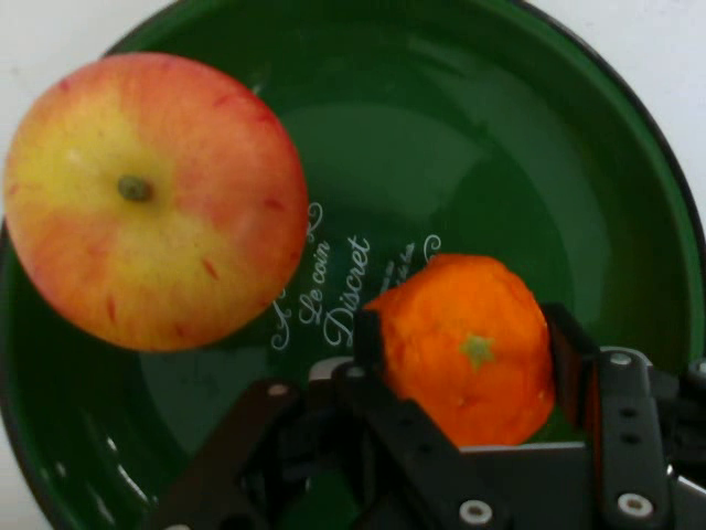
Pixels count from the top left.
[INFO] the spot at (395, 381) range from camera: 17 cm
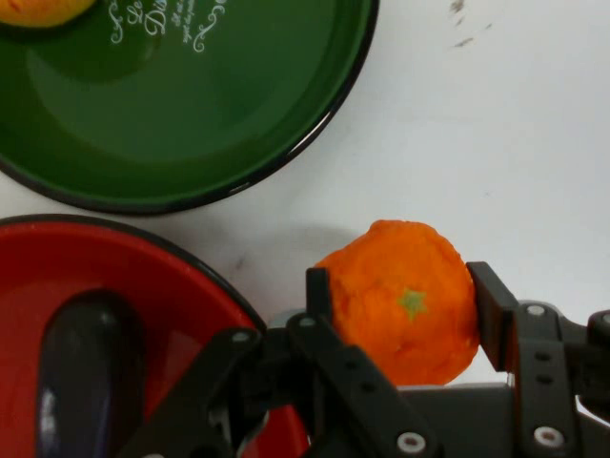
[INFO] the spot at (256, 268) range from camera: 28 cm
